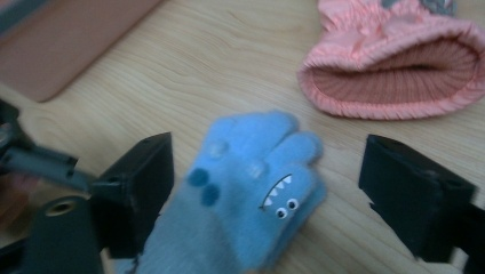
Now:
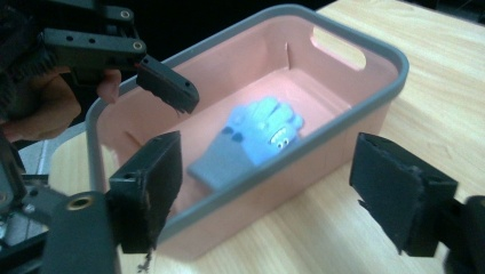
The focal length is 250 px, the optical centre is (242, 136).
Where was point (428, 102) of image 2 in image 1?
out of view
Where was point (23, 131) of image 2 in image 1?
out of view
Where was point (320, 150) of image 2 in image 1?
out of view
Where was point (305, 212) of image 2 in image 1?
[132, 39]
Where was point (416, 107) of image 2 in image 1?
out of view
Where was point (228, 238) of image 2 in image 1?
[80, 74]
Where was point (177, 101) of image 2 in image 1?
moved
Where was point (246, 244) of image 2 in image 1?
[93, 71]
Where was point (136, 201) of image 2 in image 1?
on the gripper
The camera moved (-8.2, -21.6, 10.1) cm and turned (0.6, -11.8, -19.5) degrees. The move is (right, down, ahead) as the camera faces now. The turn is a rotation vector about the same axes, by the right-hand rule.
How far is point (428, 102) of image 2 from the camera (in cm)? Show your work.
Match in image 1: out of view, so can't triangulate
Depth by eye ~ 26.8 cm
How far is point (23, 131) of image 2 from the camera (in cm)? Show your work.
Match in image 1: out of view, so can't triangulate
Depth by eye ~ 15.5 cm
